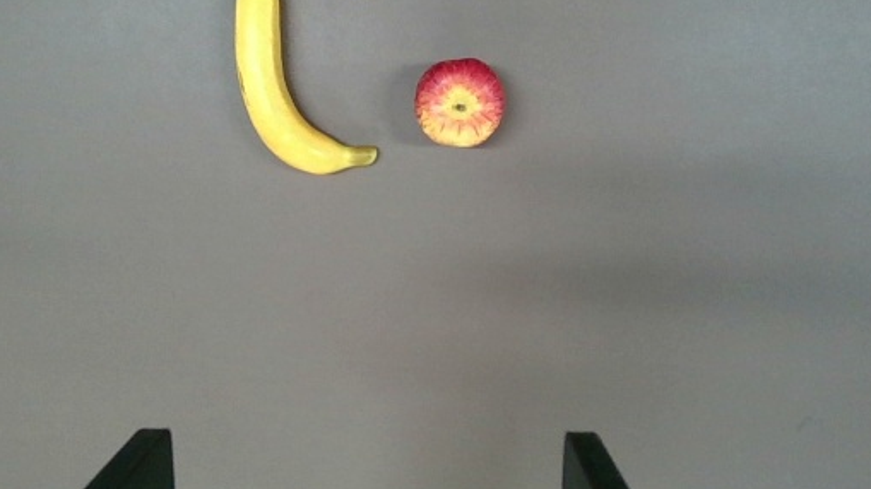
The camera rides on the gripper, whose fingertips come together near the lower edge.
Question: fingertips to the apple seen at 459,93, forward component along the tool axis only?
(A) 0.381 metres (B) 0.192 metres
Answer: (A)

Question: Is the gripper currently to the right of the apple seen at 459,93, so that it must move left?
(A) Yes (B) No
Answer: (B)

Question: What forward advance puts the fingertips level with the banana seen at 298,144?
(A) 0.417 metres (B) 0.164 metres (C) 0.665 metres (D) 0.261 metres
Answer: (A)

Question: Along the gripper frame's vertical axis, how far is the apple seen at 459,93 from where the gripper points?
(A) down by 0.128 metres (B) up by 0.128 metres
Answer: (B)

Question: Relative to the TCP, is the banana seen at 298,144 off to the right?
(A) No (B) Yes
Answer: (A)

